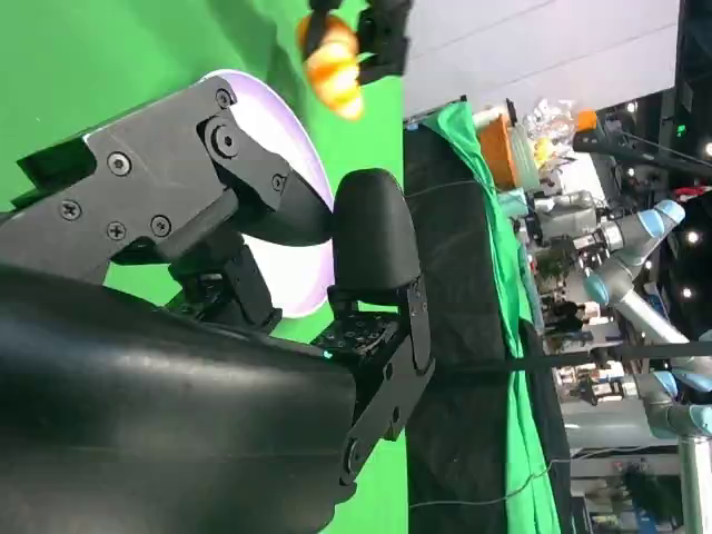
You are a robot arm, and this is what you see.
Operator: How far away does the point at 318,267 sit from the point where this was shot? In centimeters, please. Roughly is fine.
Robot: 42
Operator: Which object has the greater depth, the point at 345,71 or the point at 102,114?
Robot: point at 345,71
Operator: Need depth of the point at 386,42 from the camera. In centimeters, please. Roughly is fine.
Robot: 45
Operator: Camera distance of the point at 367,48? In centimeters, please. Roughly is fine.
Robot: 46
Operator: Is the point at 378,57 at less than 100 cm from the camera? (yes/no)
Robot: yes
